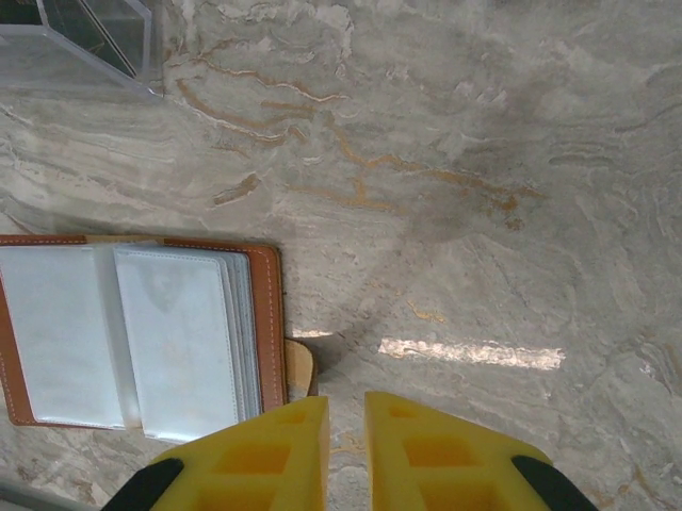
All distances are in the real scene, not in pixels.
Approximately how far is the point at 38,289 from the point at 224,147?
0.116 meters

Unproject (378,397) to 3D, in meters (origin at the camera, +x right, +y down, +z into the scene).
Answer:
(0.008, 0.029, 0.086)

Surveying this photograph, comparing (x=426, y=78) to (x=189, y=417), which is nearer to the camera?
(x=426, y=78)

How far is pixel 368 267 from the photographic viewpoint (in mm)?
159

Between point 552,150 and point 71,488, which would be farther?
point 71,488

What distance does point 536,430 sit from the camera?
151mm

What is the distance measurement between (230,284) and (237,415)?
62mm

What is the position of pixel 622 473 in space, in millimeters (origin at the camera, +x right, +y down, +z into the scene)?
(98, 76, 144)

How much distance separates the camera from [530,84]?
12.6 centimetres

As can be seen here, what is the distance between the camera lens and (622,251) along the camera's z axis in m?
0.128

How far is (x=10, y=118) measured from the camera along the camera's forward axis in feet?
0.670

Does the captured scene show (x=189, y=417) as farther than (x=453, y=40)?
Yes

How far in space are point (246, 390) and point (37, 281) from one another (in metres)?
0.112

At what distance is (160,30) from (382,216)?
0.116 metres

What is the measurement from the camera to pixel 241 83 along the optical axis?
0.158 meters

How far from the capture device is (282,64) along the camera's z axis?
15.1 centimetres

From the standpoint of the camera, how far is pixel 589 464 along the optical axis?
0.148m

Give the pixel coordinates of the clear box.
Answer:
(85, 48)
